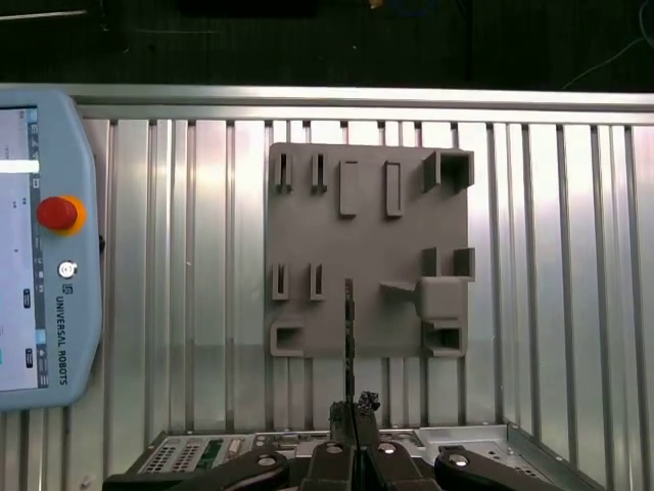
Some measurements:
### From where the camera stands, is the spot at (204, 265) or the spot at (344, 27) closer?
A: the spot at (344, 27)
B: the spot at (204, 265)
B

### How far is the spot at (229, 221) from me, looking through this camera?
A: 414 mm
B: 262 mm
A

### Estimate the distance between the camera and the spot at (131, 400).
A: 399 mm
B: 698 mm
A

### What's the camera depth reading for the spot at (650, 320)?
A: 854 mm
B: 435 mm
B

### How far away does the spot at (543, 231) sit from the point where this was shot?
A: 433 mm
B: 293 mm
C: 198 mm
A

### Depth to the spot at (115, 97), please.
A: 137 mm
B: 412 mm
C: 238 mm
B

### how far apart the spot at (204, 265) and the spot at (115, 97)
A: 297 mm
B: 196 mm
B

### Estimate, in the real 3D scene, the distance from the spot at (543, 231) to the spot at (131, 400).
A: 460 mm
B: 248 mm
C: 853 mm
D: 1581 mm
A

